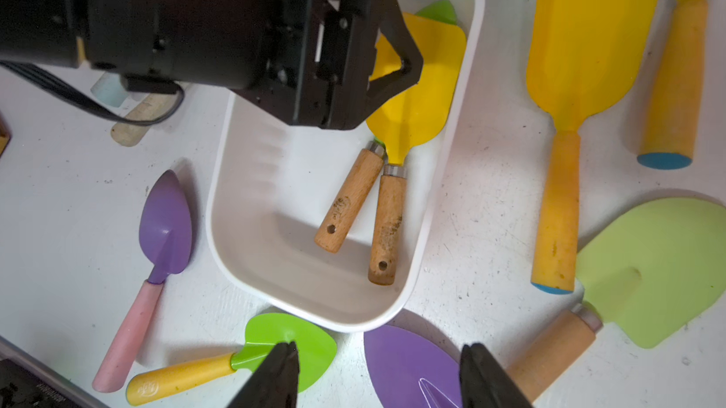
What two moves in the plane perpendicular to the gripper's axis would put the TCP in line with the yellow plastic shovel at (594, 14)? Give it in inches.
5.7 inches to the right, 3.9 inches up
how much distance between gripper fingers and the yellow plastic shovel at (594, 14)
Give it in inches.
Approximately 9.8 inches
